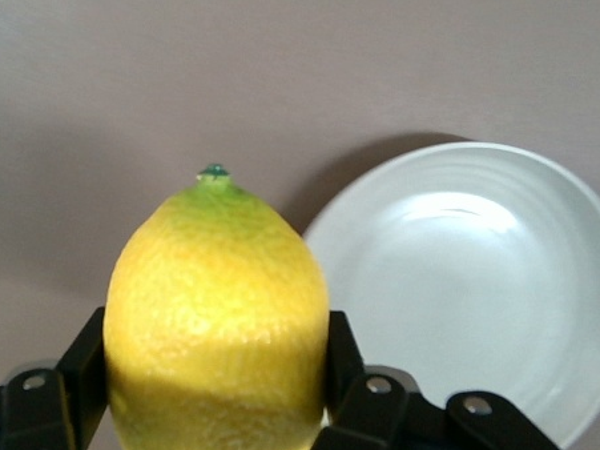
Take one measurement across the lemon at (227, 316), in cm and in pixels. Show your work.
Physical span ≈ 5.8 cm
Endpoints: (105, 316), (327, 316)
Span in the image = 327 - 105 = 222 px
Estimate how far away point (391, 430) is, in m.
0.096
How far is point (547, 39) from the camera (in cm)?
28.1
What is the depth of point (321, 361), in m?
0.134
